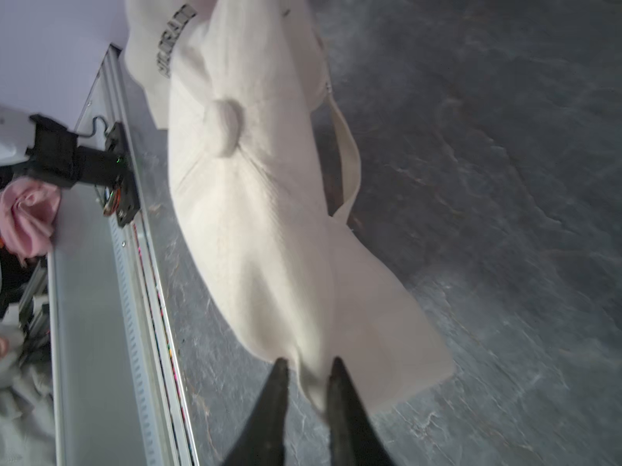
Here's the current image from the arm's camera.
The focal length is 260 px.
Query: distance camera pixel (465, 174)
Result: Around 6.8 inches.
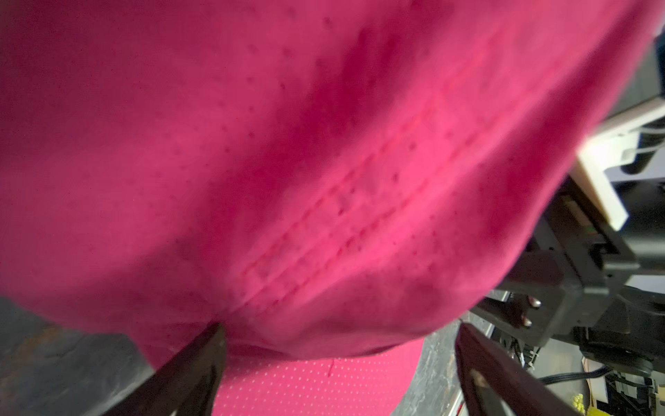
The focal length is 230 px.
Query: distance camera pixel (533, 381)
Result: Around 2.6 inches.
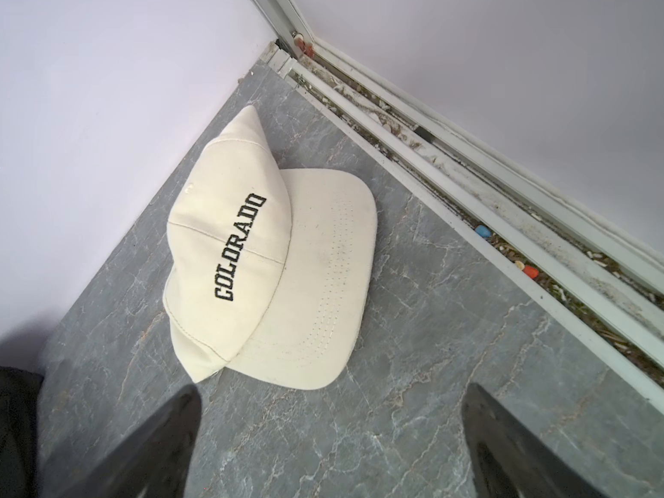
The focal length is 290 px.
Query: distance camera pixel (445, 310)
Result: Around 7.6 inches.
